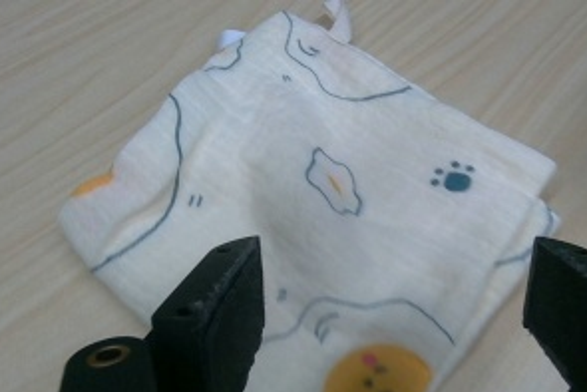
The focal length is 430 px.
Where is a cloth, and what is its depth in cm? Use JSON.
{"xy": [335, 229], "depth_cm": 16.0}
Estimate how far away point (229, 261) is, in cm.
8.5
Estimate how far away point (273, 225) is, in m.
0.159
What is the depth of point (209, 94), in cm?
17.7
